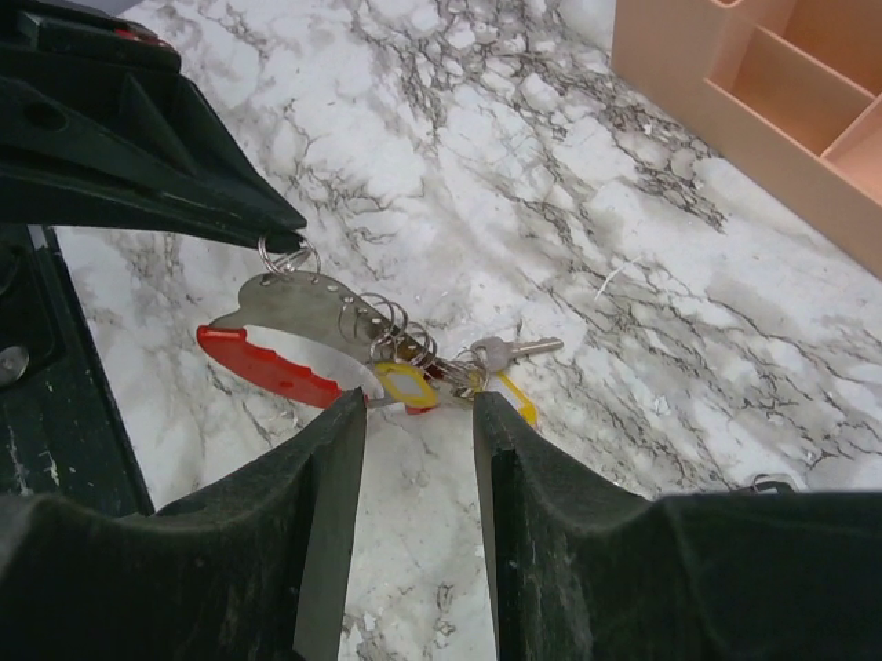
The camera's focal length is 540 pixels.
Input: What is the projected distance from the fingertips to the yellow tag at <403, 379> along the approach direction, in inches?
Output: 2.3
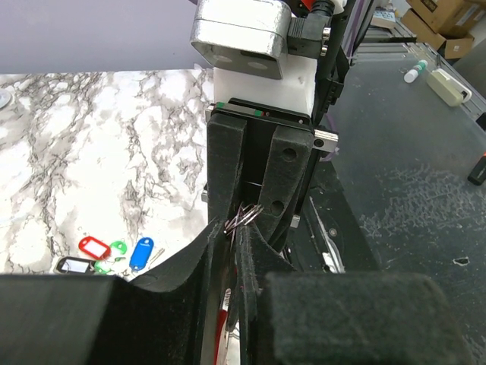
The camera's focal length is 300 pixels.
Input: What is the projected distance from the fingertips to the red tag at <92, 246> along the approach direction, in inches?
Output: 4.3
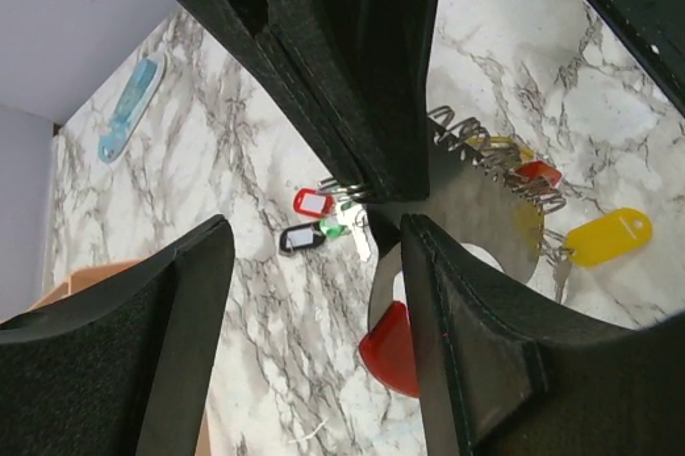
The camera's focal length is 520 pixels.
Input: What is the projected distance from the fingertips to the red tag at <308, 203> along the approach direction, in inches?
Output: 6.8
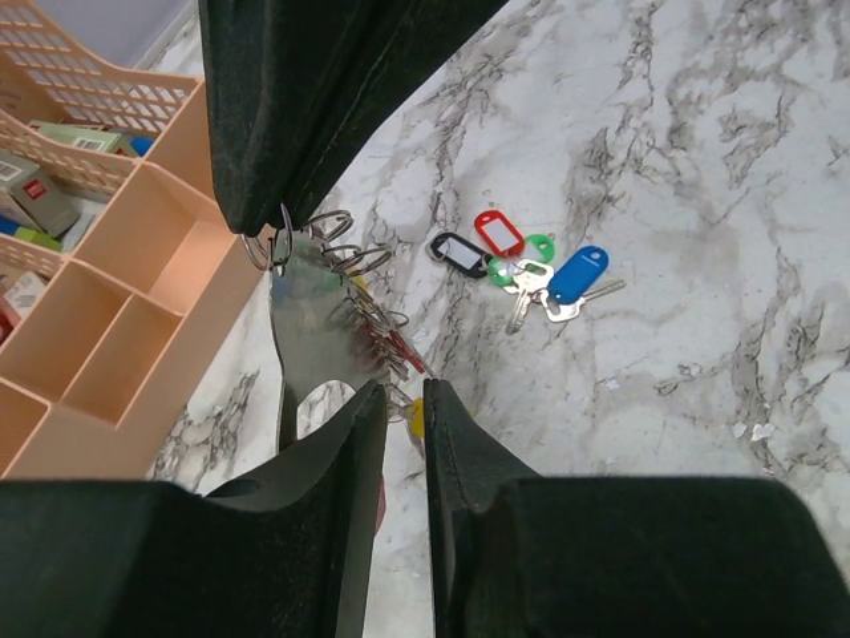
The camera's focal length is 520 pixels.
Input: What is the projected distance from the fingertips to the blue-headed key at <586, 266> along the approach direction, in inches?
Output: 6.3
